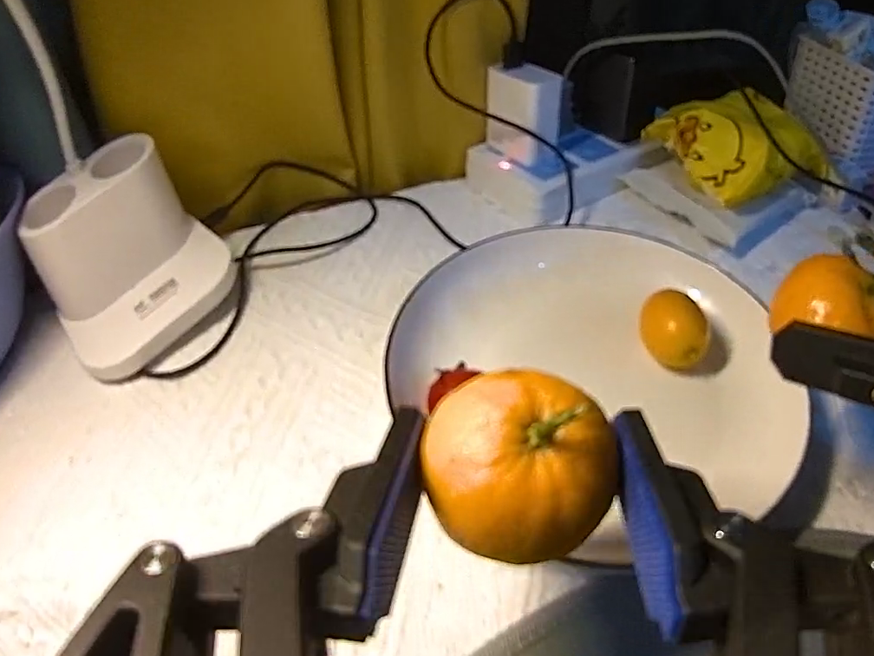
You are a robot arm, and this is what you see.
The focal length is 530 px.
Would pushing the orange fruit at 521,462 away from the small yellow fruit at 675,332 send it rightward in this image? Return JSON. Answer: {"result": "no"}
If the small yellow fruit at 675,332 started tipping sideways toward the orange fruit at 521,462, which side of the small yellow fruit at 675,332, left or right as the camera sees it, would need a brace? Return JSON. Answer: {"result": "left"}
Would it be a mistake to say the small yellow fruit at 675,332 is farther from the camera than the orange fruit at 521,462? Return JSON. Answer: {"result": "no"}
